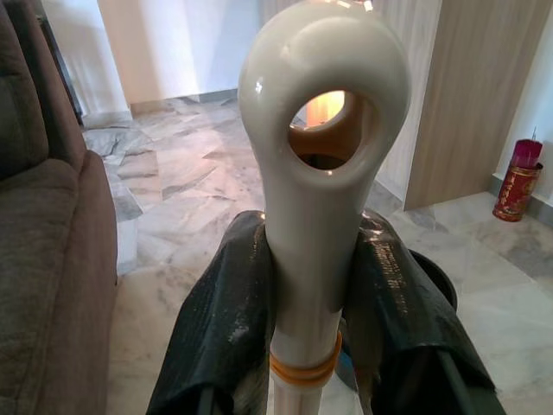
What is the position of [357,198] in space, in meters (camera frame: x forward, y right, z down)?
(0.068, 0.015, -0.001)

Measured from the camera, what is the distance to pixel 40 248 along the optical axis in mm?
545

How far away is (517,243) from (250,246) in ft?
4.764

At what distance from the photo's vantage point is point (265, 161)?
0.065m

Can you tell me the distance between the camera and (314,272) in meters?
0.076

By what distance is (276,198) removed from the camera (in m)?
0.068

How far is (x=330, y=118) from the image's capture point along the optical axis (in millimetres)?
63

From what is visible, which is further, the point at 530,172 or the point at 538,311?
the point at 530,172

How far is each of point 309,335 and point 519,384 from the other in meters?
1.021

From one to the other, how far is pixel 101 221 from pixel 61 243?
26.6cm

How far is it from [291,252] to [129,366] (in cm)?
100.2

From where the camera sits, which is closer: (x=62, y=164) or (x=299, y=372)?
(x=299, y=372)

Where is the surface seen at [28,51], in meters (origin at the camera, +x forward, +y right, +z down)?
(0.794, -0.576, -0.352)

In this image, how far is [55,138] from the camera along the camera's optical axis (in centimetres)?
82.4

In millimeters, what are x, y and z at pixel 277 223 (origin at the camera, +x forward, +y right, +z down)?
(71, 0, 4)

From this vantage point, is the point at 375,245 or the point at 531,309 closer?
the point at 375,245

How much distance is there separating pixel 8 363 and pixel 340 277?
1.530ft

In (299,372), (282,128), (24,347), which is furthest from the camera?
(24,347)

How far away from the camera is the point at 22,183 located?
0.755 m

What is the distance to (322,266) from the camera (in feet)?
0.245

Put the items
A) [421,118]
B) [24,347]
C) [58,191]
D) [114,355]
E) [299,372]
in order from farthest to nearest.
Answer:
1. [421,118]
2. [114,355]
3. [58,191]
4. [24,347]
5. [299,372]

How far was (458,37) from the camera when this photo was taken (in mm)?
1122

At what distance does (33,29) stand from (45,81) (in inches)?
4.82
